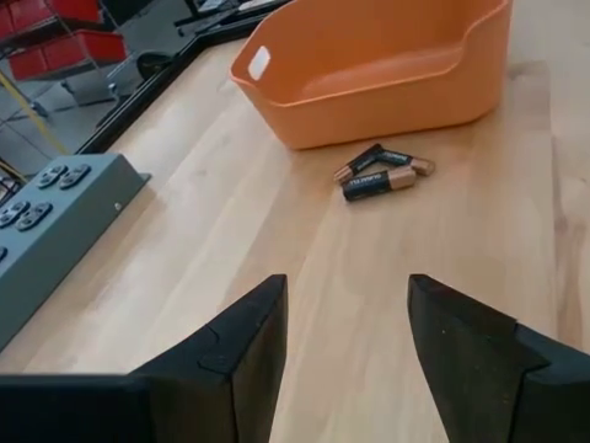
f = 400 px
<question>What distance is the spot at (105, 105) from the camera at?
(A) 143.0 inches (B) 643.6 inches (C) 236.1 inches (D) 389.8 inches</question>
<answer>A</answer>
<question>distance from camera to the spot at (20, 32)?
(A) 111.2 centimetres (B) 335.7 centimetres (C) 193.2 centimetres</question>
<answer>B</answer>
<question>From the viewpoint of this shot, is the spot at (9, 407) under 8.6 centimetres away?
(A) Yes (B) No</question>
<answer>A</answer>
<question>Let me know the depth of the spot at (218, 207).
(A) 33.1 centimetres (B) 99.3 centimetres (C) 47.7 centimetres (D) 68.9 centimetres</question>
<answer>A</answer>
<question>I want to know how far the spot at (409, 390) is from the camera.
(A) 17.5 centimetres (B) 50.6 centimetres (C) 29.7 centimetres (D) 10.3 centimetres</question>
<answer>A</answer>
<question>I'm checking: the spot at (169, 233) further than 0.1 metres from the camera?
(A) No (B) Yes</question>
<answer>B</answer>
